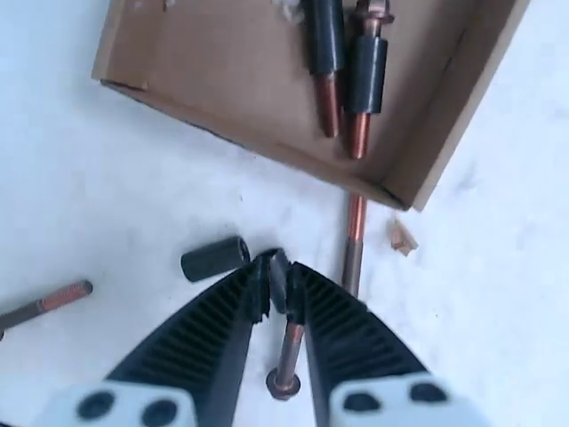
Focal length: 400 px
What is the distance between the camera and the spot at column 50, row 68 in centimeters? It's 20.1 cm away.
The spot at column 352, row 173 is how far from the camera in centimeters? Around 21.0 cm.
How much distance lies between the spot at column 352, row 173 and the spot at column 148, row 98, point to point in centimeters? Close to 10.5 cm.
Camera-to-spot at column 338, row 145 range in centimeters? 20.6 cm, roughly.
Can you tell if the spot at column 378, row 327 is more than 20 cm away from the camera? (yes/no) no
